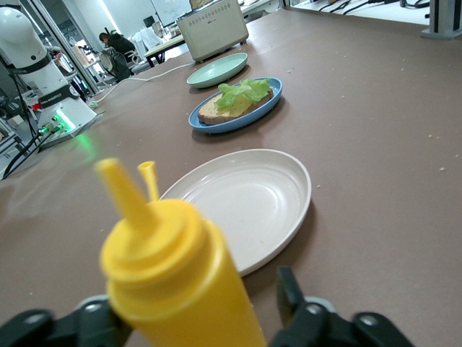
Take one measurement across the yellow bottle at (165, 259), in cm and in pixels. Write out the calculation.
Physical size ≈ 4.6 cm
Endpoints: (107, 283), (222, 237)
Size in the image = √((222 - 107)² + (283 - 237)²) = 124 px
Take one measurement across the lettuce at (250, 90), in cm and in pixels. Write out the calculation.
Physical size ≈ 9.4 cm
Endpoints: (221, 96), (269, 87)
Size in the image = √((269 - 221)² + (96 - 87)²) = 49 px
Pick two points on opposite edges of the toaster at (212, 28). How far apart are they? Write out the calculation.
Physical size ≈ 24.7 cm
Endpoints: (184, 41), (243, 15)
Size in the image = √((243 - 184)² + (41 - 15)²) = 64 px
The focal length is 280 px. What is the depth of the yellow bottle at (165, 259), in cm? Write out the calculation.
Distance from the camera = focal length · physical size / size in the image = 280 · 4.6 / 124 = 10.4 cm
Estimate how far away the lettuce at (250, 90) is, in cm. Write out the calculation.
Distance from the camera = focal length · physical size / size in the image = 280 · 9.4 / 49 = 53.7 cm
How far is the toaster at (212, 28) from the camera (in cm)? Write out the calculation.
Distance from the camera = focal length · physical size / size in the image = 280 · 24.7 / 64 = 108.1 cm
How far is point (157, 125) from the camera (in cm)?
70.4
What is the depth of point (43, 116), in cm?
97.9
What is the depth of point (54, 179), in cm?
67.7
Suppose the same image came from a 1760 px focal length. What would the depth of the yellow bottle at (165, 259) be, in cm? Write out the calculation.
Distance from the camera = focal length · physical size / size in the image = 1760 · 4.6 / 124 = 65.3 cm
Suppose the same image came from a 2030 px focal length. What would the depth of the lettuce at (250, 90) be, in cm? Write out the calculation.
Distance from the camera = focal length · physical size / size in the image = 2030 · 9.4 / 49 = 389.4 cm
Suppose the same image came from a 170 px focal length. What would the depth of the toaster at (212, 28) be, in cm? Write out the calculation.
Distance from the camera = focal length · physical size / size in the image = 170 · 24.7 / 64 = 65.6 cm
